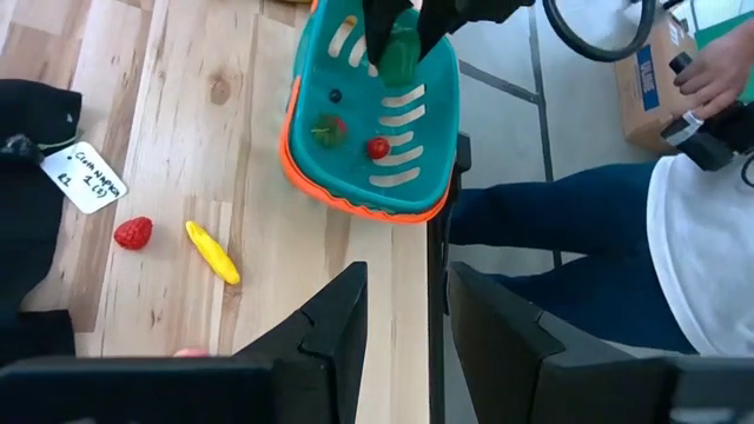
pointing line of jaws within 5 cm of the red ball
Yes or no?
yes

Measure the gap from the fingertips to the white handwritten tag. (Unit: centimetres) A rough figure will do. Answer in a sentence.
The distance separating the white handwritten tag from the fingertips is 31 cm.

